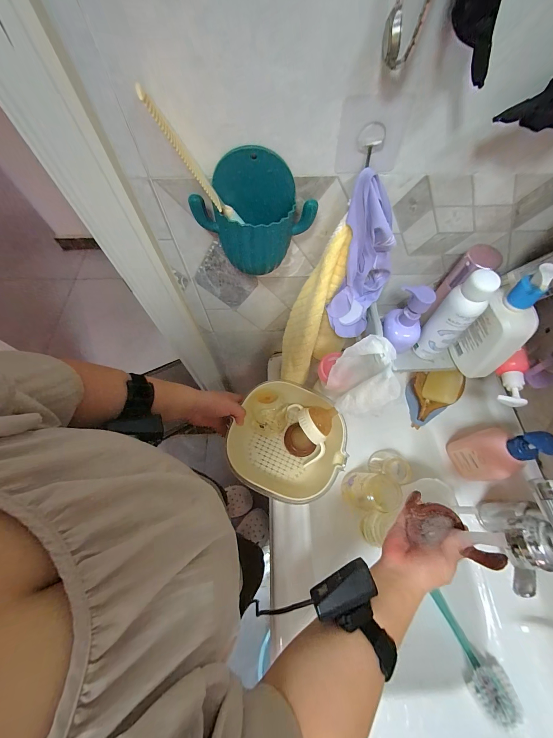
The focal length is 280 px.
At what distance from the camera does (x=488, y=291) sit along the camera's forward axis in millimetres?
331

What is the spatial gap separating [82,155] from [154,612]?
1.335 feet

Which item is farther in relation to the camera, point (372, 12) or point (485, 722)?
point (485, 722)

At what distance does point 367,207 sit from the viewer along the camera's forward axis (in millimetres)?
304

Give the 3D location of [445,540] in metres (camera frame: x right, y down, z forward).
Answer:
(0.218, 0.221, 0.356)

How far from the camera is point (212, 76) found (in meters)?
0.229

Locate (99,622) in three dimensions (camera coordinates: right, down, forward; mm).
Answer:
(-107, 153, 174)

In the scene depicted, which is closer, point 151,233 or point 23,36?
point 23,36

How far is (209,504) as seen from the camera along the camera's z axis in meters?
0.302

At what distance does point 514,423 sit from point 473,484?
143mm

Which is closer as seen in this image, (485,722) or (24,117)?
(24,117)

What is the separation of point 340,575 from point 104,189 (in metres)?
0.504

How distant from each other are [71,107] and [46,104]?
21mm

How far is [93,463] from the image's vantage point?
0.235 meters

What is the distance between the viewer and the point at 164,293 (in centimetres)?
46.7

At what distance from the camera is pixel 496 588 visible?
490mm

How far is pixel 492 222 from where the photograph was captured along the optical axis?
13.94 inches

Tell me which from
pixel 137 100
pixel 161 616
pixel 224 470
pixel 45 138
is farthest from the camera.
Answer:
pixel 224 470

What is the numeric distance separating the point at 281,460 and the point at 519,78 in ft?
1.819

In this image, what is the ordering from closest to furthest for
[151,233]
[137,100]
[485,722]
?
[137,100], [151,233], [485,722]

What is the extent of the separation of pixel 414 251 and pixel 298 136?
224 mm

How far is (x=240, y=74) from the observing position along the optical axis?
0.230m

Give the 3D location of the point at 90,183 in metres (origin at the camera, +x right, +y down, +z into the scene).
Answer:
(-0.201, -0.202, 0.308)
